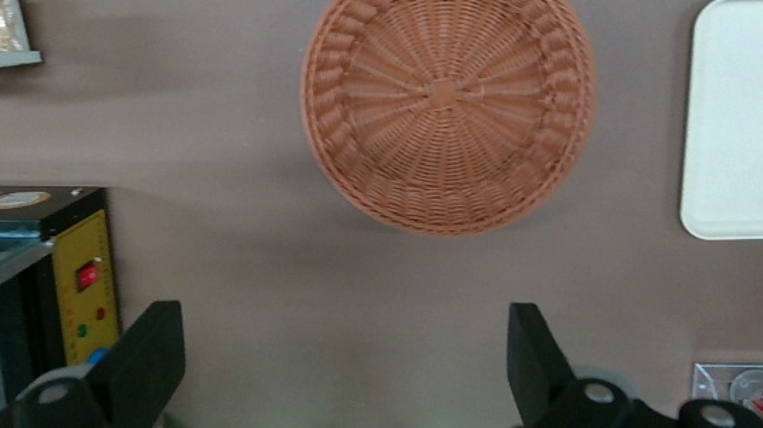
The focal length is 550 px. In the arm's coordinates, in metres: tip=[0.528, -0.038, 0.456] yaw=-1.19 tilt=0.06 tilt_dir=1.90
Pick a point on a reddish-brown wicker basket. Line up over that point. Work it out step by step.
Reddish-brown wicker basket: pixel (449, 77)
Where the gripper would land: (402, 115)
Error right in the picture ≈ 0.050 m
Error up in the picture ≈ 0.041 m
Picture right, in the arm's axes = (cos(yaw), sin(yaw)) = (cos(-1.19), sin(-1.19)) = (0.372, -0.928)
Picture up, in the arm's axes = (-sin(yaw), cos(yaw)) = (0.928, 0.372)
Move = error right × picture right + error up × picture up = 0.050 × (0.372, -0.928) + 0.041 × (0.928, 0.372) = (0.057, -0.031) m
Target = tip + move = (0.528, -0.038) + (0.057, -0.031) = (0.585, -0.069) m
Length of the move = √(0.057² + (-0.031)²) = 0.065 m
Lined up already (within 0.02 m)? 0.065 ≥ 0.02, so no
